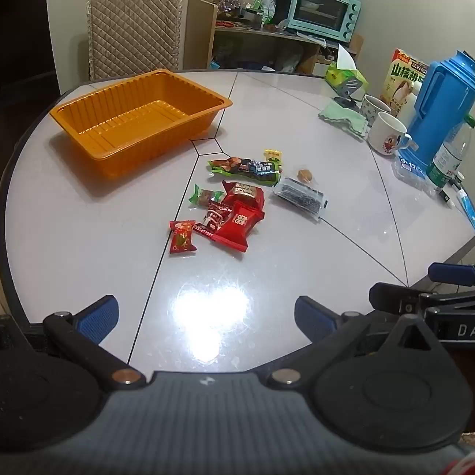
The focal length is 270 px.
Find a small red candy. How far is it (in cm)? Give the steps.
Pixel: (182, 237)
Edge pixels: (182, 221), (183, 254)
Apparent size = sqrt((183 - 182)^2 + (254 - 221)^2) = 33 px
Real size: about 4.2 cm
Distance = focal length * real size / apparent size = 270 * 4.2 / 33 = 34.4 cm
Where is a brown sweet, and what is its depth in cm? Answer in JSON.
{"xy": [305, 176], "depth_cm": 43.6}
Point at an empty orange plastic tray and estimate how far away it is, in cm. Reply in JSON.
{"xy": [93, 121], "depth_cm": 47.3}
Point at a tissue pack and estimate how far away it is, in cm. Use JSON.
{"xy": [346, 75], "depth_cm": 67.0}
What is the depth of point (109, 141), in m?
0.454
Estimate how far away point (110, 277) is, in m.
0.312
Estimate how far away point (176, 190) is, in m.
0.403
